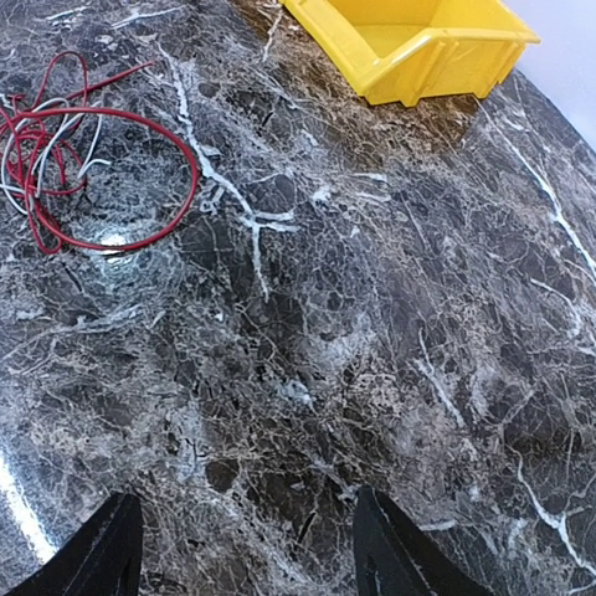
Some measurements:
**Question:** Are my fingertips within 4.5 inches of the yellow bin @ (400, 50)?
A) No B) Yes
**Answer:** A

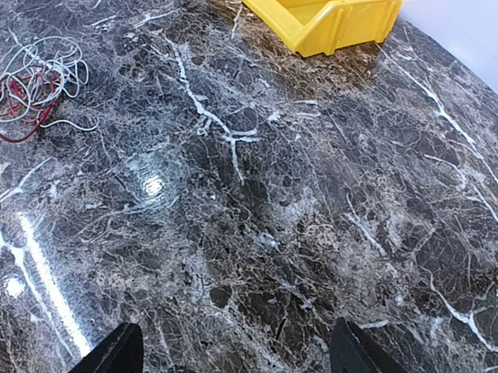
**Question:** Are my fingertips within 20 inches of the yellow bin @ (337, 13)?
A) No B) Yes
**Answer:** B

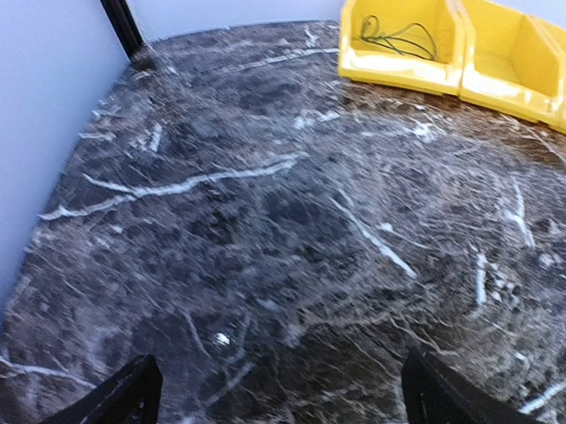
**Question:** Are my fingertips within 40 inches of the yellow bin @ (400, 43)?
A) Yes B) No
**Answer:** A

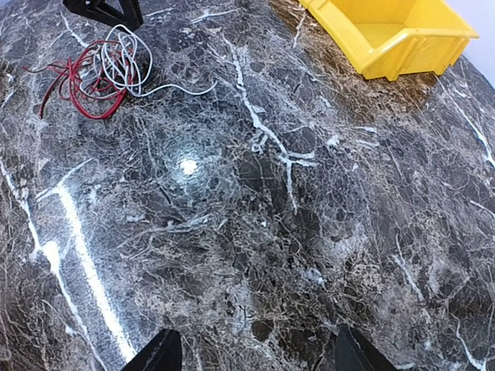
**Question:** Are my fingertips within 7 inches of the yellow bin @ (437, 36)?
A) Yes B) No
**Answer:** B

